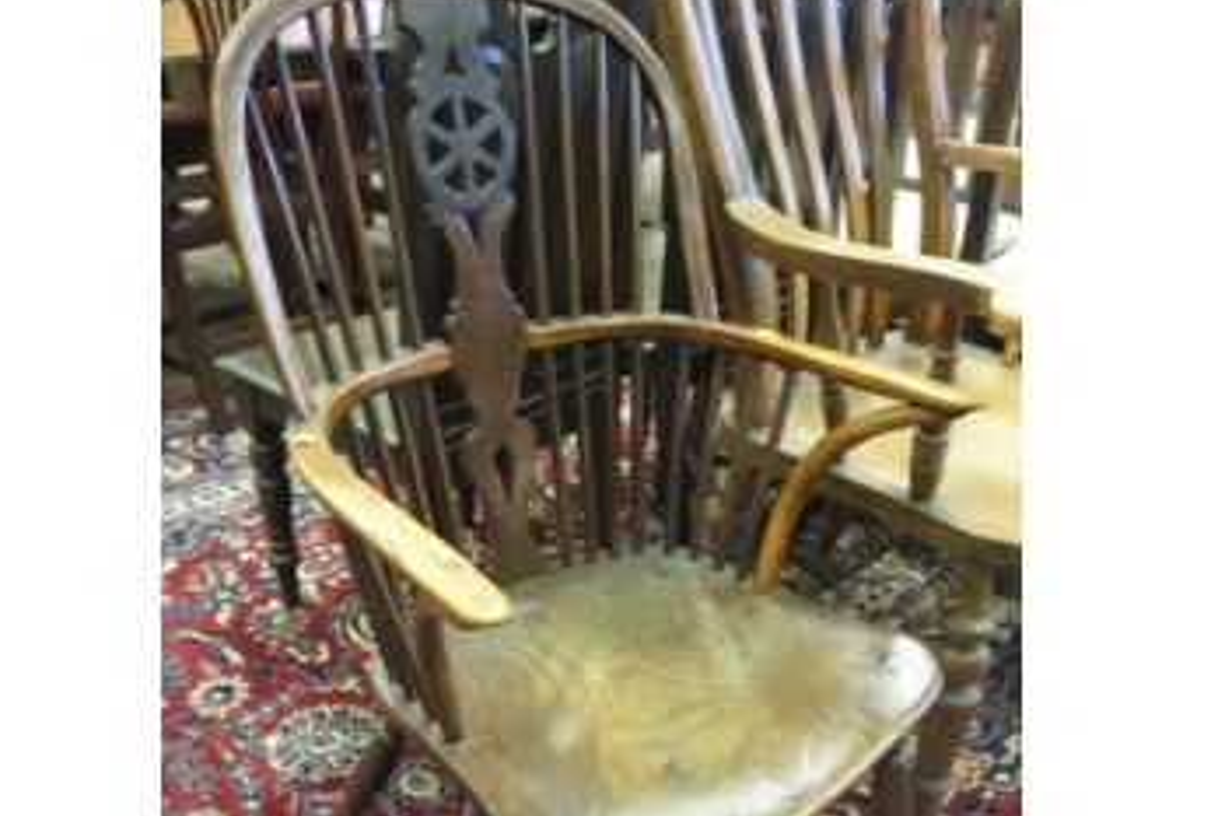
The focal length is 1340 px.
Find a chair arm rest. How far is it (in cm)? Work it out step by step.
Location: (761, 351)
Edges: (530, 327), (981, 404)
Apparent size = √((981 - 530)² + (404 - 327)²) = 458 px
Physical size ≈ 37.3 cm
Depth = focal length × physical size / apparent size = 1340 × 37.3 / 458 = 109.1 cm
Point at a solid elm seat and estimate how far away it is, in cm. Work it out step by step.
Location: (666, 723)
Edges: (449, 765), (936, 674)
Apparent size = √((936 - 449)² + (765 - 674)²) = 495 px
Physical size ≈ 39.3 cm
Depth = focal length × physical size / apparent size = 1340 × 39.3 / 495 = 106.4 cm
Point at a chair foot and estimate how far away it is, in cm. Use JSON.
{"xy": [953, 695], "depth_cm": 123.6}
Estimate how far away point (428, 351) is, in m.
1.14
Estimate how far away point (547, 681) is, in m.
1.11
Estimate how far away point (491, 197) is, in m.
1.11
